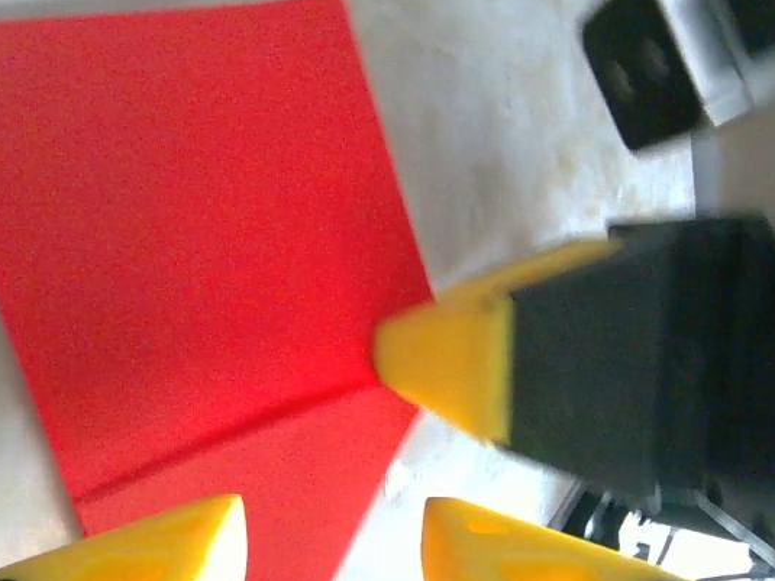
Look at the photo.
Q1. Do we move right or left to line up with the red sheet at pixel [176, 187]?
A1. left

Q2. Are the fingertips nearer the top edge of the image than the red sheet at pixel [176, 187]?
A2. no

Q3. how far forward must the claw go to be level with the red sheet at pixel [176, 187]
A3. 0.069 m

